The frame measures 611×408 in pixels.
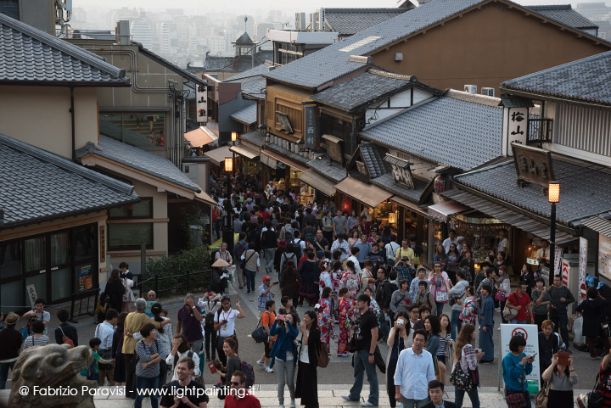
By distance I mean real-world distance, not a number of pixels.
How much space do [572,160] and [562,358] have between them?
11.1 m

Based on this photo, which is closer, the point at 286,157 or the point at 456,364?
the point at 456,364

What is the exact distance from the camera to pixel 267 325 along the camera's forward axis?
14453 mm

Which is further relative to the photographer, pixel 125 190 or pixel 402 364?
pixel 125 190

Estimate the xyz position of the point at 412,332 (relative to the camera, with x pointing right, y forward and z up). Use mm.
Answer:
(1713, 13367, -2075)

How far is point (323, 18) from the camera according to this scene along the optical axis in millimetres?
59500

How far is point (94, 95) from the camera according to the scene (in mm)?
23672

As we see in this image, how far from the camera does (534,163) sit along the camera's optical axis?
67.7ft

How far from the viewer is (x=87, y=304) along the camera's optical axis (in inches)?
801

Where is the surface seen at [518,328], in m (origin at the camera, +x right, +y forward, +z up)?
(3.44, 13.45, -2.02)

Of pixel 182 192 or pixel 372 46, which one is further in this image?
pixel 372 46

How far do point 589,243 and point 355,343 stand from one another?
23.4 ft

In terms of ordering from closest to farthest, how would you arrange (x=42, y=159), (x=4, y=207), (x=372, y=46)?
1. (x=4, y=207)
2. (x=42, y=159)
3. (x=372, y=46)

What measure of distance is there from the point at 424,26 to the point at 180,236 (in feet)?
58.0

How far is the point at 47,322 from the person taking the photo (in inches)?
600

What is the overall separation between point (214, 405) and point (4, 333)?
3.76 meters

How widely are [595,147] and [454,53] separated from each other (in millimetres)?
20078

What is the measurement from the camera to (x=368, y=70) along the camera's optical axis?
36719 millimetres

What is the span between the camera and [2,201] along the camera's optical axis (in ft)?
61.9

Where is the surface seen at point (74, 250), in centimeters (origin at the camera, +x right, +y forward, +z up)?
(-583, 2094, -118)

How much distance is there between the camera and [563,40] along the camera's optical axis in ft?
134

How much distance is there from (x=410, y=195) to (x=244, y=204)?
8.44 meters

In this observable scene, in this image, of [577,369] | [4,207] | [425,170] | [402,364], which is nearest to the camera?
[402,364]
